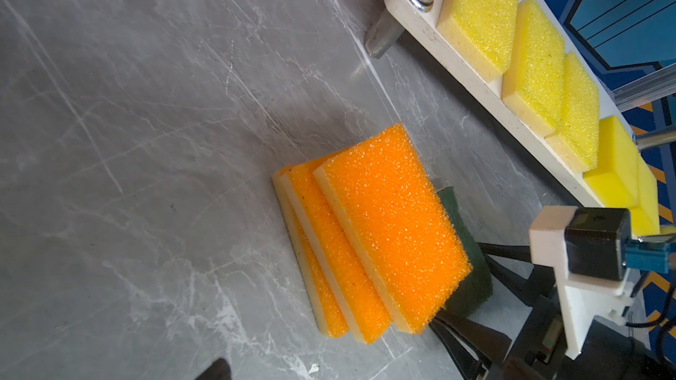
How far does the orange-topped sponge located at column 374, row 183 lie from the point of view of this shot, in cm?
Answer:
17.6
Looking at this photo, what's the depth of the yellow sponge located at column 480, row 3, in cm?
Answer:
23.0
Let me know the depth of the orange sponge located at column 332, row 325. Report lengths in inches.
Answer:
7.6
